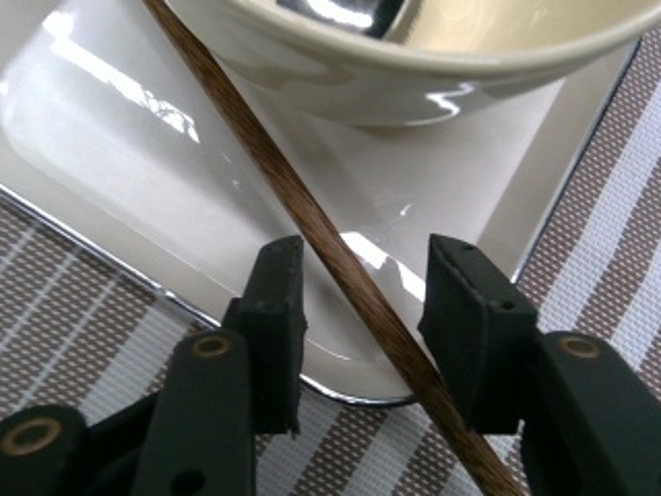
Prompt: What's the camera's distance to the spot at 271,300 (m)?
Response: Somewhere near 0.073 m.

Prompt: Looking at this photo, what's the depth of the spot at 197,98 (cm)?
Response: Roughly 12.4 cm.

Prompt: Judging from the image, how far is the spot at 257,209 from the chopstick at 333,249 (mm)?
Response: approx 34 mm

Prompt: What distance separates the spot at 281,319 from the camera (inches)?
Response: It's 2.8 in away.

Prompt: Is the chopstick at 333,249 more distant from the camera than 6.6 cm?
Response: yes

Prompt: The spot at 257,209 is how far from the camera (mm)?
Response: I'd say 122 mm.

